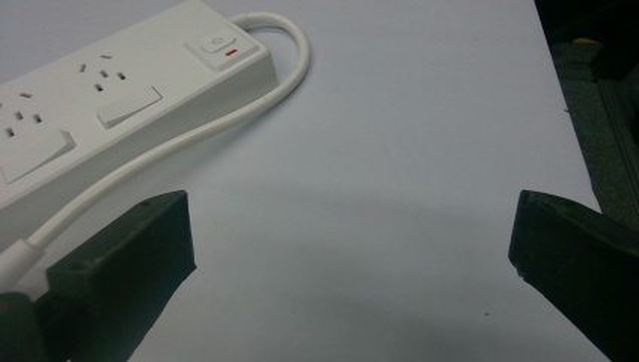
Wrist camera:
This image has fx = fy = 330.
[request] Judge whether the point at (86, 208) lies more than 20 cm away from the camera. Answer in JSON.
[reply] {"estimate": false}
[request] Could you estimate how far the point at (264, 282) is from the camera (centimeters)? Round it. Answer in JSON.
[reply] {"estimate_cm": 13}
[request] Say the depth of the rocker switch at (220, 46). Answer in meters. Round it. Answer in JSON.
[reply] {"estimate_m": 0.18}
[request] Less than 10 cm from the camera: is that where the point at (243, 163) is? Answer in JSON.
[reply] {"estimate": false}
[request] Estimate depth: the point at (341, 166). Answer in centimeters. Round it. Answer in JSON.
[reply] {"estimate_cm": 16}
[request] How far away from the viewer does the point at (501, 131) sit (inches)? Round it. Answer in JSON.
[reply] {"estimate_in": 7}
